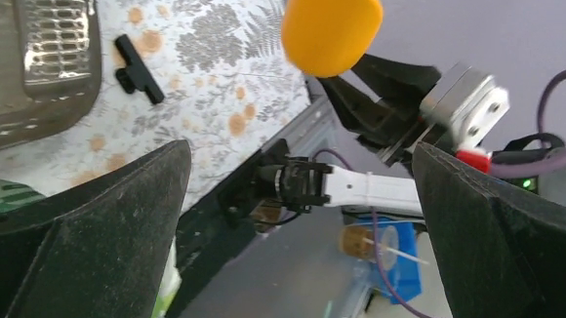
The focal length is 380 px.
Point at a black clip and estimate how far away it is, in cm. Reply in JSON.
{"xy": [135, 76], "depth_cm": 48.4}
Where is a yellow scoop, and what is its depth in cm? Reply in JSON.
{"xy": [333, 15], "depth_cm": 20.5}
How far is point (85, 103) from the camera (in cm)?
36.8
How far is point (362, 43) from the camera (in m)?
0.221
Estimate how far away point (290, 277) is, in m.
0.763
